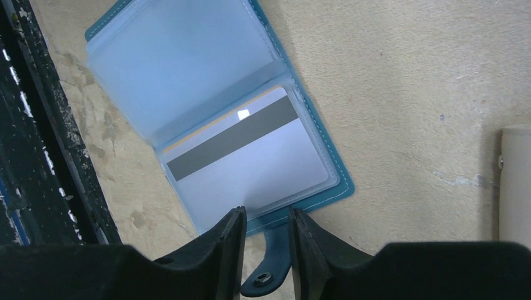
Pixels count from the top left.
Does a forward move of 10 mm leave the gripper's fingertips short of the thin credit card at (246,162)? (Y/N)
Y.
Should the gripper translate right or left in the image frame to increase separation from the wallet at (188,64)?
right
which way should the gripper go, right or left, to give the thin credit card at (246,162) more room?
right
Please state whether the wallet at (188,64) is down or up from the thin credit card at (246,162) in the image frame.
up
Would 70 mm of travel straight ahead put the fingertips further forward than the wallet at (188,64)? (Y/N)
Y.
